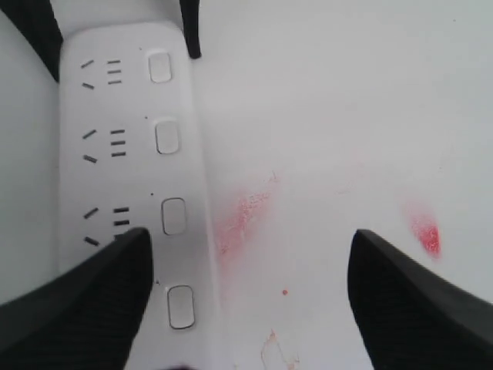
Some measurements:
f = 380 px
In the left-right direction, how far is the switches from the fingers?
Left 37 mm
Question for the scene: gripper goes 43 mm ahead in its facing direction — is the switches still beyond it? Return a boolean.
True
